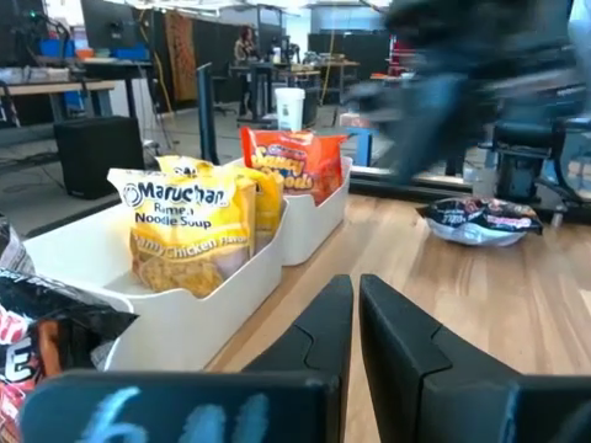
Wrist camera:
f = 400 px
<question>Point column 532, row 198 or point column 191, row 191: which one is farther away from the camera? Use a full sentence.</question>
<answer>Between point column 532, row 198 and point column 191, row 191, the one lying at greater depth is point column 532, row 198.</answer>
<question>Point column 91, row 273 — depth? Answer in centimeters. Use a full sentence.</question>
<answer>The z-distance from the camera to point column 91, row 273 is 34.0 cm.</answer>
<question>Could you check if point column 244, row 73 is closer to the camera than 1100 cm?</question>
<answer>yes</answer>
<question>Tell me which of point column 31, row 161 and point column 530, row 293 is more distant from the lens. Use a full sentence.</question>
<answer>Between point column 31, row 161 and point column 530, row 293, the one lying at greater depth is point column 31, row 161.</answer>
